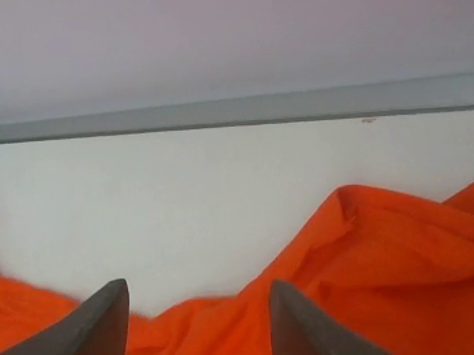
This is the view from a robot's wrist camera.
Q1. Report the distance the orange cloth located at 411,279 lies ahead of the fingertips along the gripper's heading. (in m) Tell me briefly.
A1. The axial distance from the jaws to the orange cloth located at 411,279 is 0.079 meters.

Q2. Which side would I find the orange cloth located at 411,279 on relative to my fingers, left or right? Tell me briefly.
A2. Relative to my fingers, the orange cloth located at 411,279 is on my right.

